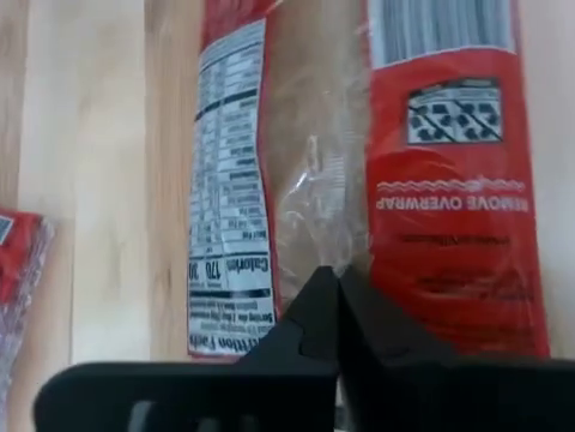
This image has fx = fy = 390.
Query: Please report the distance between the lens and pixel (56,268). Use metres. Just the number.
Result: 0.171
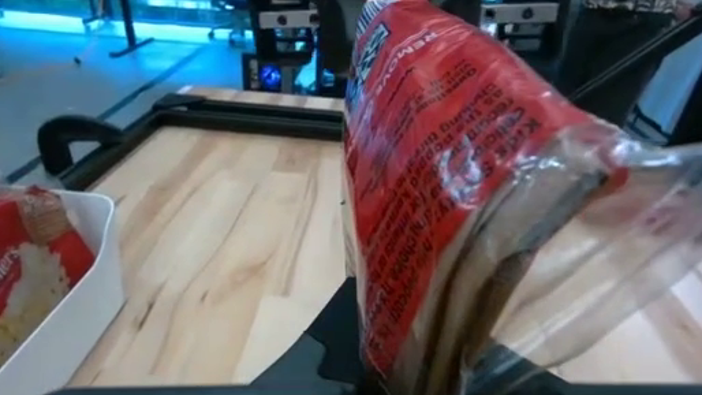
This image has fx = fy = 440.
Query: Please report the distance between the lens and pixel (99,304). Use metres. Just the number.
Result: 0.288
